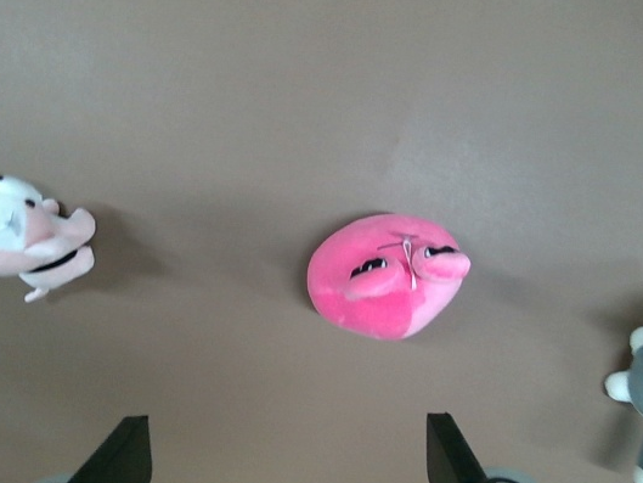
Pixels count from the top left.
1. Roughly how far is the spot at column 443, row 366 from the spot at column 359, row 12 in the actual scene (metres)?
Best guess: 0.493 m.
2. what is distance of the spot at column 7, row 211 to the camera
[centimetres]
I'd estimate 50.5 cm.
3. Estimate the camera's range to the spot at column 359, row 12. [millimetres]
Its depth is about 612 mm.
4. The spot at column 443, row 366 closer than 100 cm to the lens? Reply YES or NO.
YES
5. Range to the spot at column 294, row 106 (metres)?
The camera is 0.630 m from the spot at column 294, row 106.
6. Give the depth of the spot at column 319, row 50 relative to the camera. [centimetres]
I'd say 62.0 cm.
